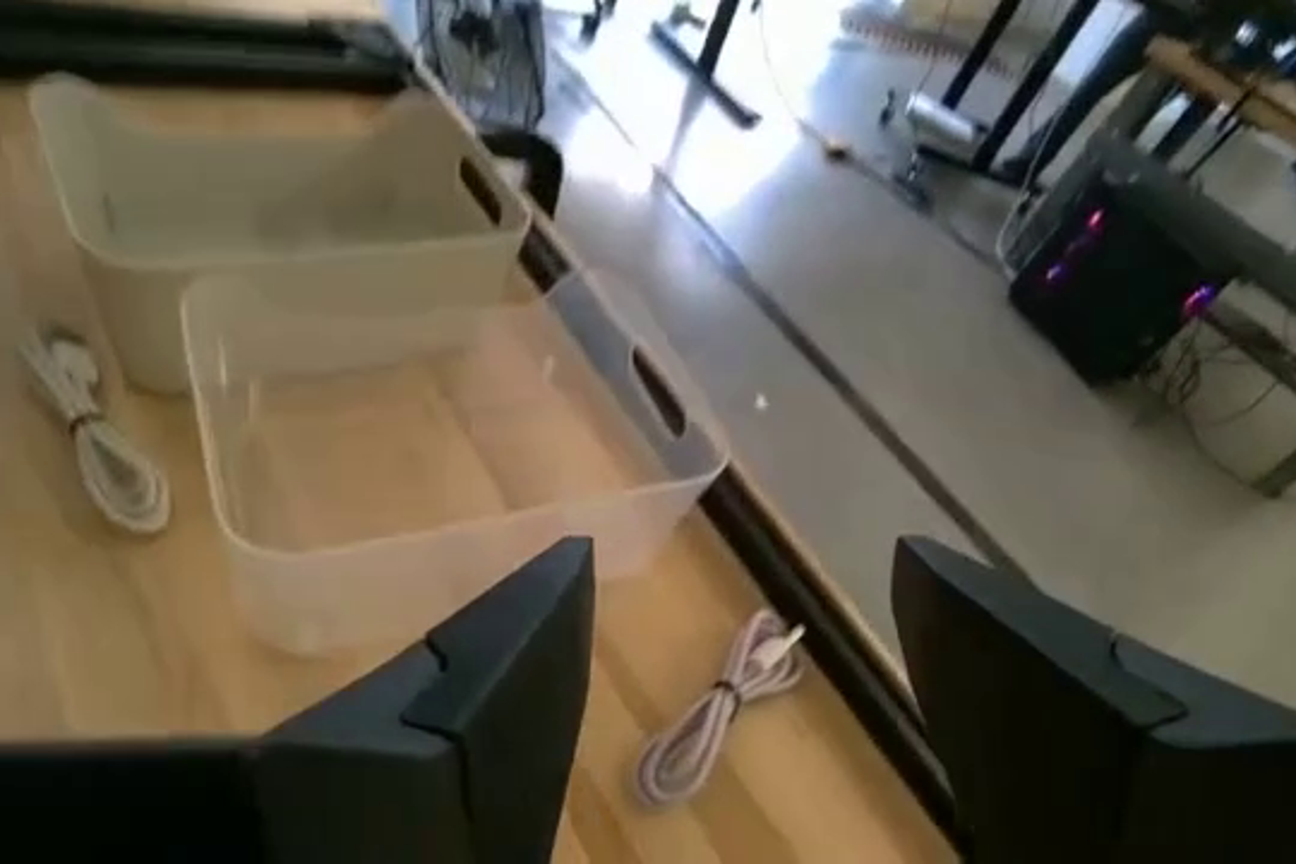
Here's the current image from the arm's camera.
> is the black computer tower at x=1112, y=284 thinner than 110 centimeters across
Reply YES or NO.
YES
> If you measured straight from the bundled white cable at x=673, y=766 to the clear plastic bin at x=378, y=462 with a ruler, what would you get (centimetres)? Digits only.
19.3
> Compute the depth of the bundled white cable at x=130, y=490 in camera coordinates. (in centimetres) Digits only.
31.2
